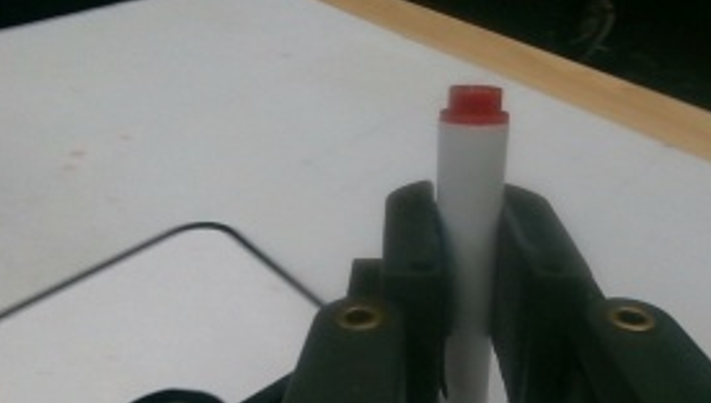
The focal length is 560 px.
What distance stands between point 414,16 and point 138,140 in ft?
0.920

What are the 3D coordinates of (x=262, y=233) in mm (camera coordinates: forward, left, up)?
(244, 39, -14)

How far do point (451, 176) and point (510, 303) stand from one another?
2.2cm

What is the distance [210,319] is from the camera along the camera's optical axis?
0.205 m

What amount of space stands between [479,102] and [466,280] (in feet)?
0.095

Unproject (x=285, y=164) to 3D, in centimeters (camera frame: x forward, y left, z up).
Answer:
(28.6, 3.4, 1.8)

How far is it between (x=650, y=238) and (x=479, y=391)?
0.591 feet

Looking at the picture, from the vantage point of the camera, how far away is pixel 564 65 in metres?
0.415

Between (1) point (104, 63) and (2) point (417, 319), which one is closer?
(2) point (417, 319)

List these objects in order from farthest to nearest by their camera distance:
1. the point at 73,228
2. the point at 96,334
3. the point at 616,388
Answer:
1. the point at 73,228
2. the point at 96,334
3. the point at 616,388

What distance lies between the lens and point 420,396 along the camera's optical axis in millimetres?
79

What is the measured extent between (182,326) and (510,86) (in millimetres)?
247

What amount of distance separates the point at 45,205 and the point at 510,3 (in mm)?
1446

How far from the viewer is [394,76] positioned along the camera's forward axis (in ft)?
1.194

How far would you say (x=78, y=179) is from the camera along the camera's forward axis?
0.911 feet

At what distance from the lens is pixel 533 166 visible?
11.06 inches

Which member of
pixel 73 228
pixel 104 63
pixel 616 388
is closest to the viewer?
pixel 616 388

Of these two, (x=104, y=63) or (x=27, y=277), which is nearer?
(x=27, y=277)

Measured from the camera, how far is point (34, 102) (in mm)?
338

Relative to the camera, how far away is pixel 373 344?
6.6 centimetres

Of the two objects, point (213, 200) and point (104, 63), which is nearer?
point (213, 200)

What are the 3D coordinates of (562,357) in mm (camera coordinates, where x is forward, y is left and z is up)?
(73, -28, -21)

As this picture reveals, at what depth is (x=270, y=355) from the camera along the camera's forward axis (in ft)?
0.631
